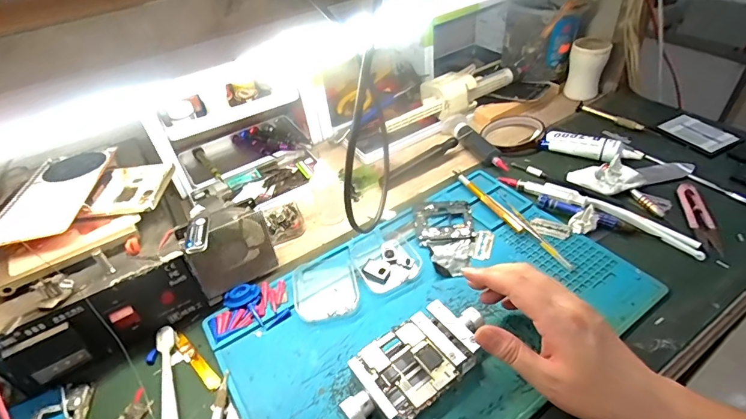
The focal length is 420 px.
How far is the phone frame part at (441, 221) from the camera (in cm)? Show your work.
Endpoints: (414, 223), (473, 223)
Real size ≈ 6.9 cm
Size in pixels = 473 - 414 = 59 px
Depth = focal length · real size / size in pixels = 420 · 6.9 / 59 = 49.1 cm
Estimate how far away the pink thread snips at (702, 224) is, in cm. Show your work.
Endpoints: (683, 182), (721, 257)
Real size ≈ 9.1 cm
Size in pixels = √((721 - 683)² + (257 - 182)²) = 84 px
Depth = focal length · real size / size in pixels = 420 · 9.1 / 84 = 45.5 cm
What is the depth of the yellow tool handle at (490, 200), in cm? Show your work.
Endpoints: (453, 170), (523, 230)
Real size ≈ 11.2 cm
Size in pixels = √((523 - 453)² + (230 - 170)²) = 92 px
Depth = focal length · real size / size in pixels = 420 · 11.2 / 92 = 51.1 cm
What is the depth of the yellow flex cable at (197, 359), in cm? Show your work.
Endpoints: (175, 336), (218, 388)
Real size ≈ 6.2 cm
Size in pixels = √((218 - 175)² + (388 - 336)²) = 67 px
Depth = focal length · real size / size in pixels = 420 · 6.2 / 67 = 38.9 cm
